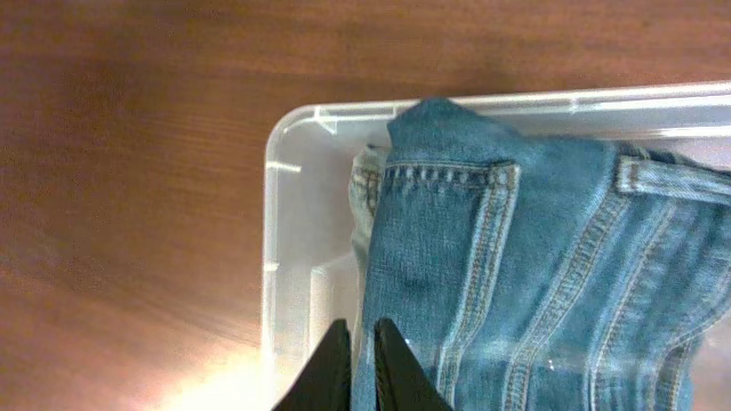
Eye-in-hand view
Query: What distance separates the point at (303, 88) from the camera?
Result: The depth is 0.351 m.
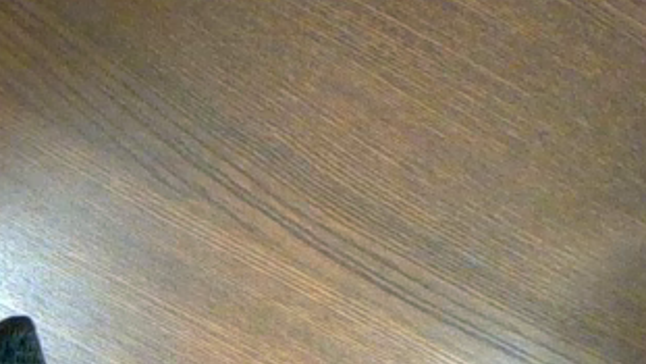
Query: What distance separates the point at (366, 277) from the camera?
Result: The depth is 0.341 m.
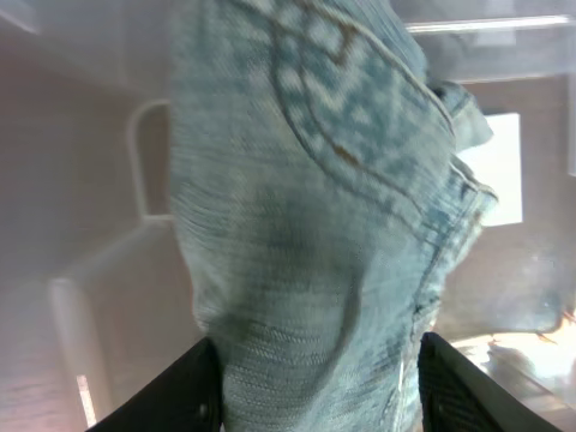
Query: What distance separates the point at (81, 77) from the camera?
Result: The depth is 0.237 m.
